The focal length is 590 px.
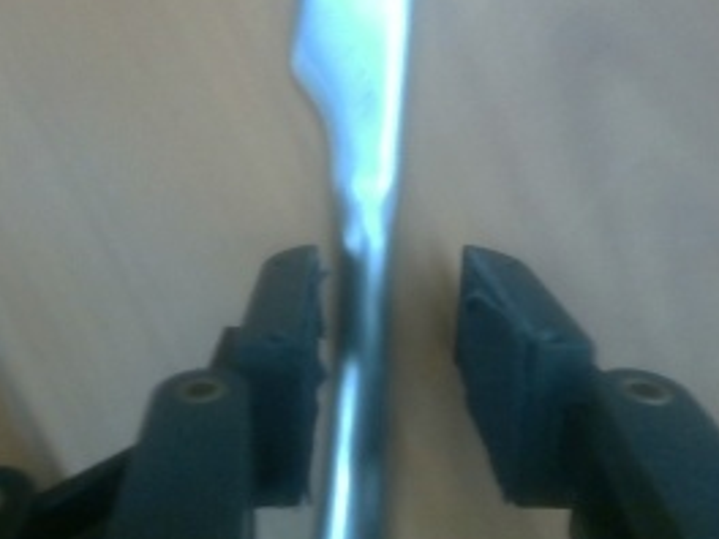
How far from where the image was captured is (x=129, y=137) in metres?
0.123

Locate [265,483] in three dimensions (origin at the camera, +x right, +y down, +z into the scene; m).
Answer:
(-0.011, 0.026, 0.072)

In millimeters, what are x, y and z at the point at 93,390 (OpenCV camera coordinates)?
(-58, 26, 127)

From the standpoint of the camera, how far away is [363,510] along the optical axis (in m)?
0.125

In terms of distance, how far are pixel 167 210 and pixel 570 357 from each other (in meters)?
0.087

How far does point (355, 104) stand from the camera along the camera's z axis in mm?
119

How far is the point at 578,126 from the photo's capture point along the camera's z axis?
11.8 cm

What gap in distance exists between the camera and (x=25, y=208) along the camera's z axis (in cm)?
12.5

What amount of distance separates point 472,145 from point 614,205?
0.100ft

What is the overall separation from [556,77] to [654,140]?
0.90 inches

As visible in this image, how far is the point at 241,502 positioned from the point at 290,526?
79 millimetres

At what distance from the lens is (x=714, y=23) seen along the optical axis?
0.116 m

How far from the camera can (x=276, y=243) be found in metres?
0.123

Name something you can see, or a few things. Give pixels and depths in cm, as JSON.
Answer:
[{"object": "knife", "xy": [360, 104], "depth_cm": 11.9}]

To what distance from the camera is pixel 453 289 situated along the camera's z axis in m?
0.122
